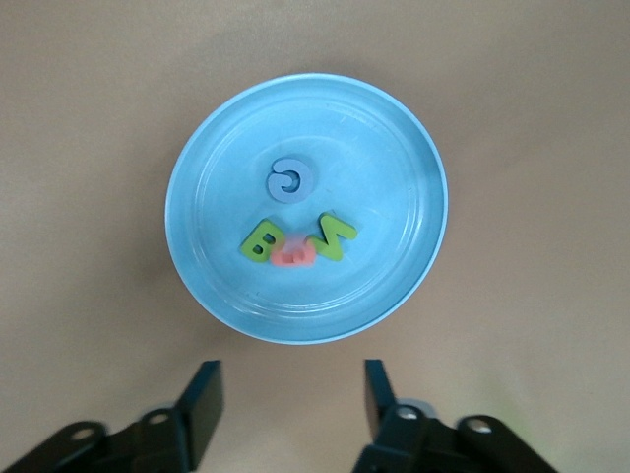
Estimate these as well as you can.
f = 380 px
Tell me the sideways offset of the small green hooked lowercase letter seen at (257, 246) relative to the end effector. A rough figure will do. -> left: 3 cm
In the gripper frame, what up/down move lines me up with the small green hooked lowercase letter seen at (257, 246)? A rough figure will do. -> up: 4 cm
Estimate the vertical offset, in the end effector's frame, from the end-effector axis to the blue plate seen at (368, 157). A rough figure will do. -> up: 10 cm
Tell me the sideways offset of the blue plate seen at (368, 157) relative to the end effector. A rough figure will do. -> right: 5 cm
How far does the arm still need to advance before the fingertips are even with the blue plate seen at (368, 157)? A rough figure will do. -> 12 cm
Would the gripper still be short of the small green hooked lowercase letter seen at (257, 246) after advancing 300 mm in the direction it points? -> no
